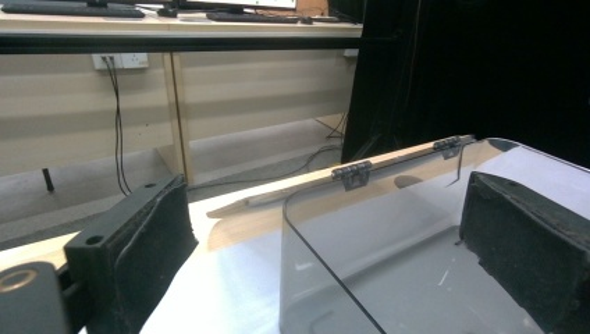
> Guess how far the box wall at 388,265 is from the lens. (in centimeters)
25.4
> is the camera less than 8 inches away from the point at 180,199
Yes
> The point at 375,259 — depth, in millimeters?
258
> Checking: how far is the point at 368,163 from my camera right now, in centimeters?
20.2
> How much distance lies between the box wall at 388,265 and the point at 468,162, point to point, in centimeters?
11.7
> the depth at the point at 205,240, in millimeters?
263
